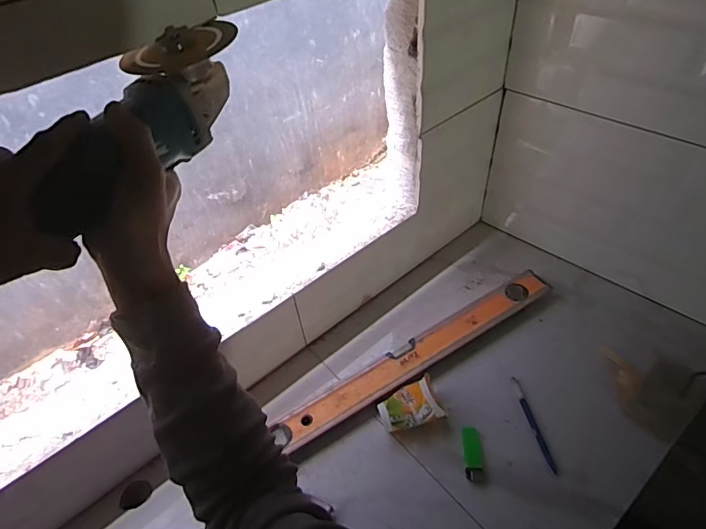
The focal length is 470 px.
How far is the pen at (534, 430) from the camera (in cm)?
69.3
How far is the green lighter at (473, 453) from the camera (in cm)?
66.5
